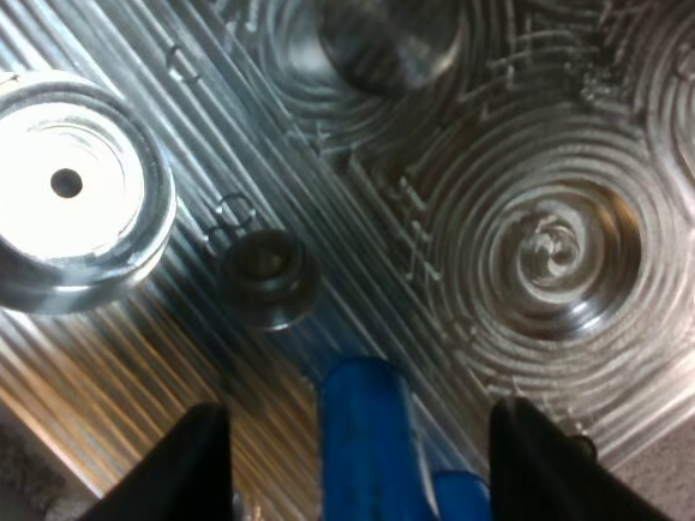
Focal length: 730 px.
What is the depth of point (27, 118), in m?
0.121
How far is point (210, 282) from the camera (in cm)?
12.9
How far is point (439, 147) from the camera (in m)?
0.130
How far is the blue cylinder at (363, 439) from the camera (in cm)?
12.4
